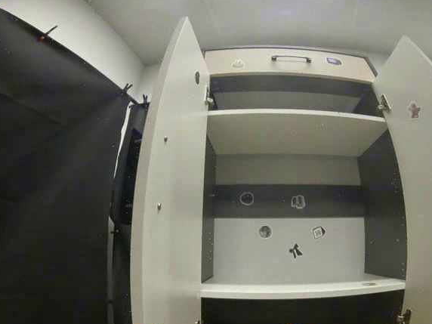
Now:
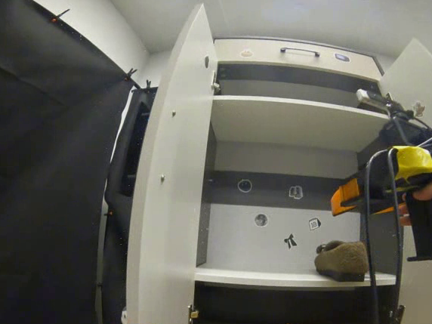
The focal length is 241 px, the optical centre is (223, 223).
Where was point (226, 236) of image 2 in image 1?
[231, 250]
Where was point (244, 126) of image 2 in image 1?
[241, 139]
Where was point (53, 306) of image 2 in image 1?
[65, 323]
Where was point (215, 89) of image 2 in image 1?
[209, 104]
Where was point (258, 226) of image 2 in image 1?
[262, 238]
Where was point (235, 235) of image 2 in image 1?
[240, 248]
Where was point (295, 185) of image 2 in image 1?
[297, 194]
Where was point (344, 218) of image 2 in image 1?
[348, 225]
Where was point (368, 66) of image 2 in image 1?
[361, 67]
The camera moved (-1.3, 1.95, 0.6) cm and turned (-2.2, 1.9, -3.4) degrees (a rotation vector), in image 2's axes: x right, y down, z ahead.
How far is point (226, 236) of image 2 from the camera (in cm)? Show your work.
Match in image 1: (231, 250)
Lens distortion: small
With the camera's turn undone = (231, 250) rotated by (2.2, -1.9, 3.4) degrees = (222, 241)
Disparity in y = 241 - 236 = 5 px, too small to triangulate
Depth by eye ~ 76.6 cm
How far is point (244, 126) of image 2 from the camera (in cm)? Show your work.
Match in image 1: (241, 139)
Lens distortion: too large to triangulate
Depth by eye ~ 65.7 cm
